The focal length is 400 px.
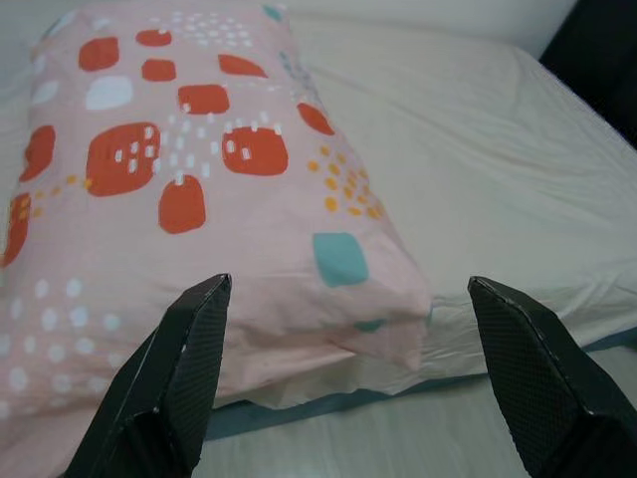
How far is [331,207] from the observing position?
371 millimetres

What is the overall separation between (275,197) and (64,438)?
256 millimetres

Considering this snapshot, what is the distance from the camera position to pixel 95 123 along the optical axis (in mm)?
377

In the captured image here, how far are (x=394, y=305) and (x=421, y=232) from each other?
274 mm

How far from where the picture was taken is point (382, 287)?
0.359 metres

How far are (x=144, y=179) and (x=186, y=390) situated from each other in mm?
300

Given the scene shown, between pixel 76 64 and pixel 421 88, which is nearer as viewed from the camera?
pixel 76 64

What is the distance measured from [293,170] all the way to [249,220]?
0.069 meters

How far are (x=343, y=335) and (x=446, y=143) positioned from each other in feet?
1.823

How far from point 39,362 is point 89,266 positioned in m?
0.073

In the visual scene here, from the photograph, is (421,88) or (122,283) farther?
(421,88)

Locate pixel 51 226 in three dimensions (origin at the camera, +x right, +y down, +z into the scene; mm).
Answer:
(-210, -6, 316)

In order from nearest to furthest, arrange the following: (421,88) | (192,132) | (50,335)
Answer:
(50,335) → (192,132) → (421,88)

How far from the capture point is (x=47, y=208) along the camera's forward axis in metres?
0.326

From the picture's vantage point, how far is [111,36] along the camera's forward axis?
0.466 m

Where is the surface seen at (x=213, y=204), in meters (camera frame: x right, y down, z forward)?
(-0.087, -0.025, 0.336)

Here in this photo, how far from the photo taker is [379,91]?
2.799 ft

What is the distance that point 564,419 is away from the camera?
70 millimetres

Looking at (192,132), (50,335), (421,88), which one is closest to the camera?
(50,335)

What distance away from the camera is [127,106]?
39.1 cm

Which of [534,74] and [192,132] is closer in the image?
[192,132]

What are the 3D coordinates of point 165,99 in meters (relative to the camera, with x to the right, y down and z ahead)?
(-0.152, -0.135, 0.401)

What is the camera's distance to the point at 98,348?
0.292 m
